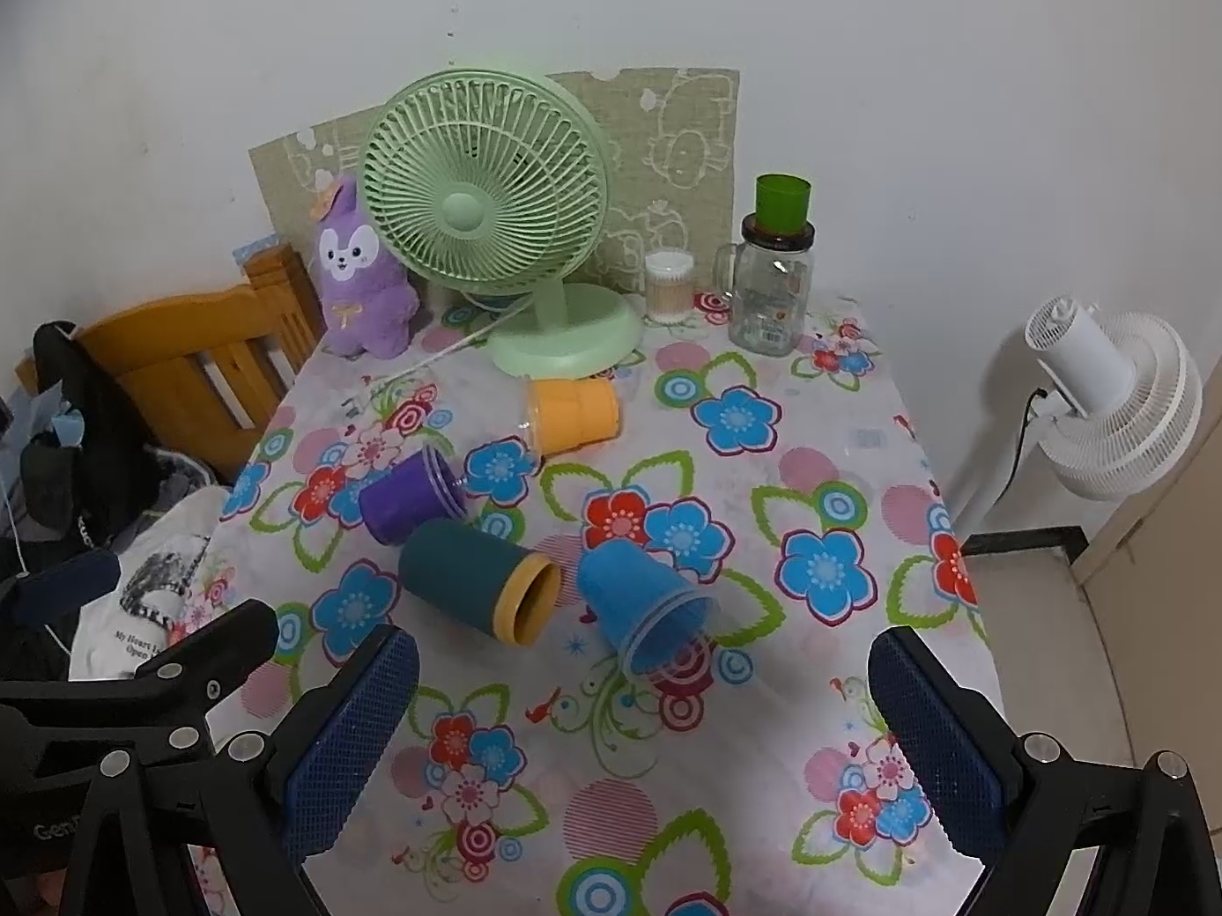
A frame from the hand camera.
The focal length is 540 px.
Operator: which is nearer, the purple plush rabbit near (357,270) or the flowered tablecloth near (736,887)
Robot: the flowered tablecloth
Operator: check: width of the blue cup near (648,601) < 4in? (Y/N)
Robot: Y
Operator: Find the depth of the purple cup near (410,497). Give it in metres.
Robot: around 0.390m
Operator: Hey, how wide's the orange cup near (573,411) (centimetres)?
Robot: around 8.1cm
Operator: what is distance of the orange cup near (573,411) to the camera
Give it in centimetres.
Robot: around 45.0cm
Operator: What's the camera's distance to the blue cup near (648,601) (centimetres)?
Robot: around 31.5cm
